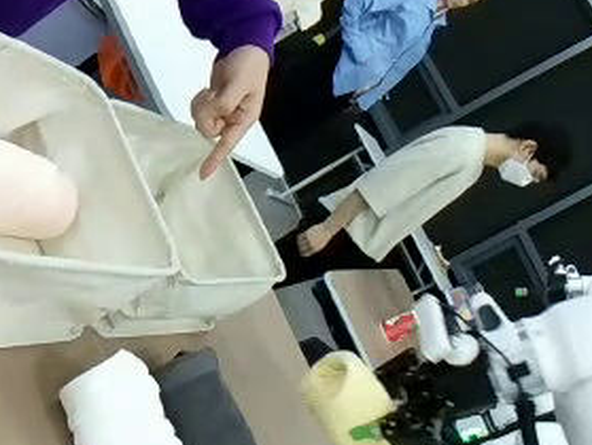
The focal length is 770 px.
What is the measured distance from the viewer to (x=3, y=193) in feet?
1.988

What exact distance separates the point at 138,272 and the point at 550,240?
392.4 cm

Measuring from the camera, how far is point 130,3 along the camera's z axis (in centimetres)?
144.1

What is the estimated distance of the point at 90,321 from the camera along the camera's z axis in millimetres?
695

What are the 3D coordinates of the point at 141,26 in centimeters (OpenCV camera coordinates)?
(-29.2, -38.2, 143.2)

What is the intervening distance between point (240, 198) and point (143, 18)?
634mm

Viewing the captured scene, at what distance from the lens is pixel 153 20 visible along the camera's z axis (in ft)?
5.003

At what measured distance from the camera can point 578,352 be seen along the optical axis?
2.584 feet

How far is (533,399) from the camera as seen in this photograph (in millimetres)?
812

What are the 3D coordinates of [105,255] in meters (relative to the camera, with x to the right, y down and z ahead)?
(-0.177, 0.029, 0.701)

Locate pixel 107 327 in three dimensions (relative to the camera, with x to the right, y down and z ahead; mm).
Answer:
(-190, 105, 756)

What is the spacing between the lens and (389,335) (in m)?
2.298

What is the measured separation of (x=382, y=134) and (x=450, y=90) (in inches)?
19.37

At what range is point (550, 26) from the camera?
4.320 metres

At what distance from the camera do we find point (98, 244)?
27.73 inches

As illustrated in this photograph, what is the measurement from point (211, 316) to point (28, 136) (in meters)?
0.351

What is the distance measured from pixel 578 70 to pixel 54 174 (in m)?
4.106
